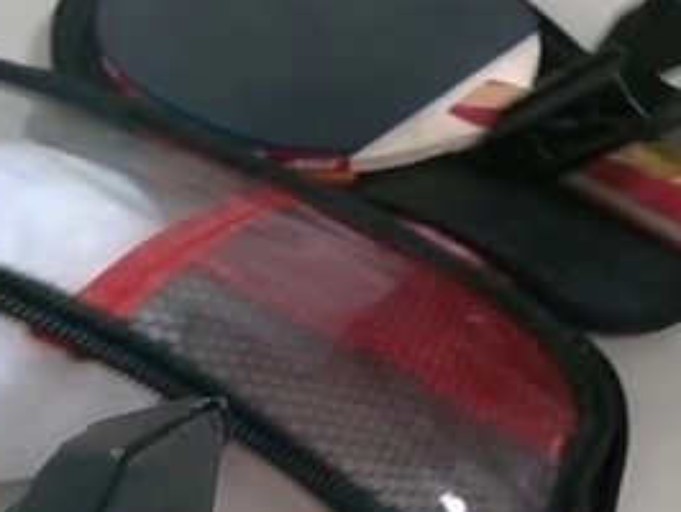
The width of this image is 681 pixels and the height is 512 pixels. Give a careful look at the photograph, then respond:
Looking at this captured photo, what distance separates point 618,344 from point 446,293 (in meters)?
0.053

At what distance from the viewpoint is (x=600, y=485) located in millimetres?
229

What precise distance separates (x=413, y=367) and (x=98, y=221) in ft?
0.251

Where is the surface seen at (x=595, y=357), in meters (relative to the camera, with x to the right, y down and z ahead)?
(0.068, 0.027, 0.262)

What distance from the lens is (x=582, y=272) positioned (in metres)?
0.292

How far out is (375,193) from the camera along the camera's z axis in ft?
1.047

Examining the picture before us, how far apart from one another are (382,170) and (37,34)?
145 mm

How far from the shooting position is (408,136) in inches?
13.18

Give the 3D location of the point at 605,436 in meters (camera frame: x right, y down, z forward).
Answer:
(0.064, 0.044, 0.238)

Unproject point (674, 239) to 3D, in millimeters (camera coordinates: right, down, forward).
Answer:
(101, -5, 298)

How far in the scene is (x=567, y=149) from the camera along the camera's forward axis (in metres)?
0.307

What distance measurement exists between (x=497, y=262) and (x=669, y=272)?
51mm

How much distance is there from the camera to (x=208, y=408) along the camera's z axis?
10.3cm

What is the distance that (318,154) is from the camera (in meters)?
0.328

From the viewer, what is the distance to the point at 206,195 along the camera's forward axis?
256mm

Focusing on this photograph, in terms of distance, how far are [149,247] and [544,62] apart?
0.202 meters

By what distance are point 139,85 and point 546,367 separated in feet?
0.557

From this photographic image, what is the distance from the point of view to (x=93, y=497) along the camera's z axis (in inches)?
2.91
